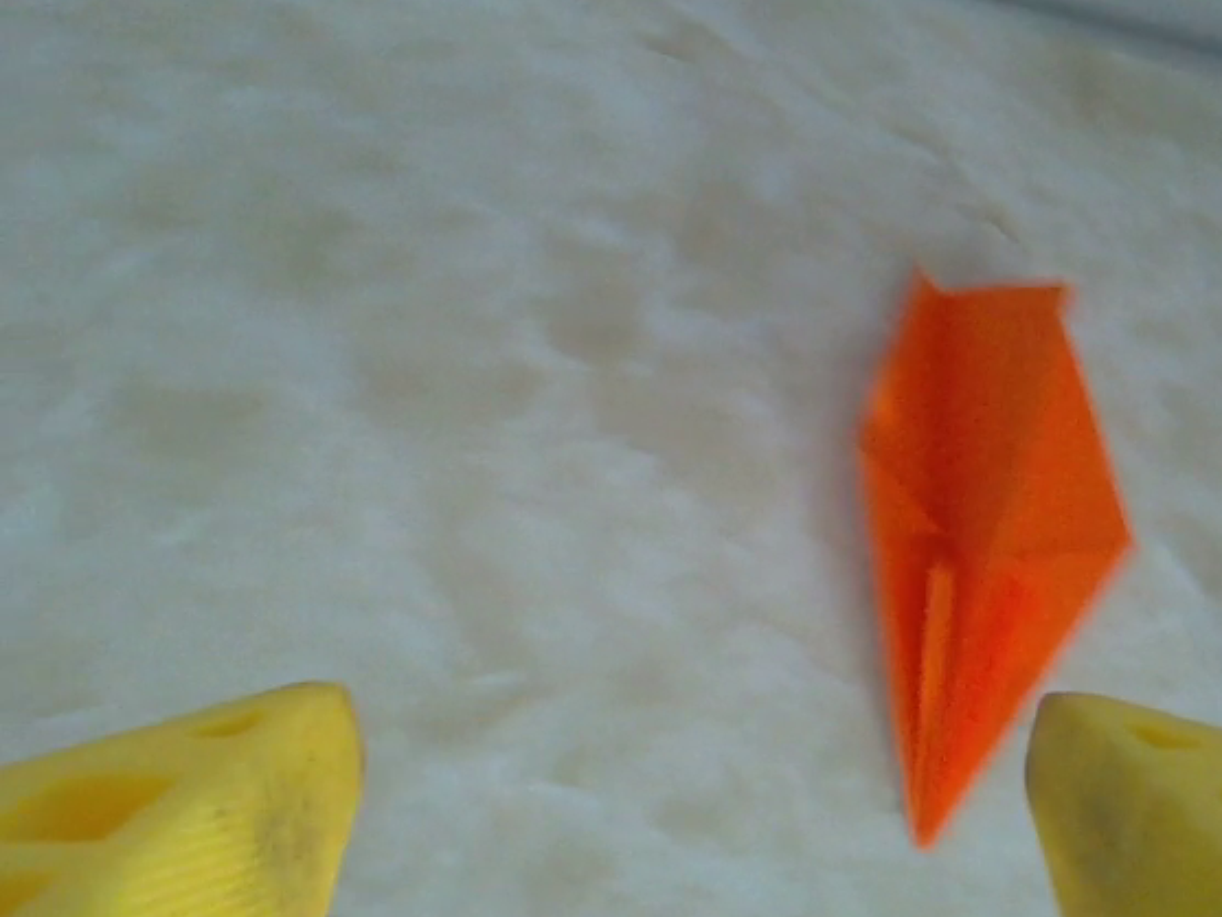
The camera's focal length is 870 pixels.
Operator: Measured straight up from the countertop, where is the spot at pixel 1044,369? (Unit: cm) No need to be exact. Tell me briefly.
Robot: It's 6 cm up.
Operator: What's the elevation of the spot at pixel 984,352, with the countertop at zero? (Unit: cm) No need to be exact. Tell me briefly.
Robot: Its height is 3 cm.
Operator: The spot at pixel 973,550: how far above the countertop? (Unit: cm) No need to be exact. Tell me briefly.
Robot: Its height is 3 cm.
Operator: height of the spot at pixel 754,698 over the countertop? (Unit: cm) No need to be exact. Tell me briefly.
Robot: Its height is 0 cm.
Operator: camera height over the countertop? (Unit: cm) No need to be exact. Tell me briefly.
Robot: The camera is at 31 cm.
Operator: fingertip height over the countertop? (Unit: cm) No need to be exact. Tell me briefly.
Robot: The drop is 21 cm.
